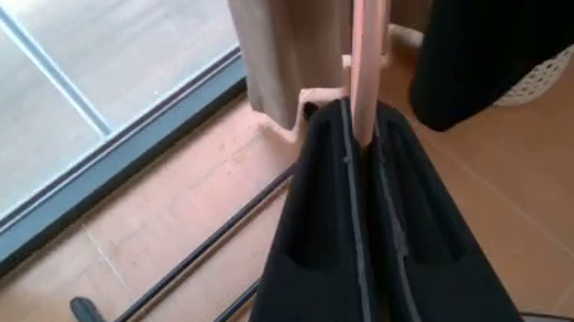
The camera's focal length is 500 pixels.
Depth of the spot at <14, 116> from the viewer? A rough figure will do.
~4 feet

How far apart are the spot at <287, 155> and the spot at <23, 161> in real space, point to point? A rough figure will do.
~2 feet

Looking at this photo, what's the depth of the spot at <149, 313>? A rough figure will do.
~4 feet

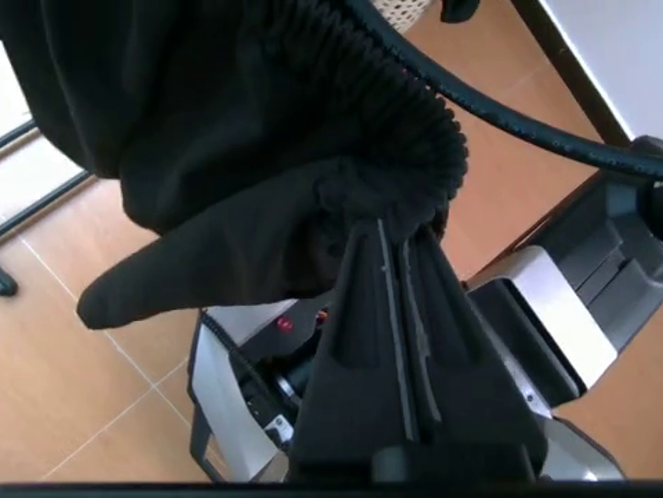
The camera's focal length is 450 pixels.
Depth of the spot at <642, 47> from the viewer? A rough figure will do.
~4 feet

How far apart are the spot at <642, 47> and the spot at <163, 426> in real space, point to point? A rough figure will do.
~6 feet

Looking at this photo, what's the depth of the spot at <65, 397>? A rough figure will do.
~3 feet

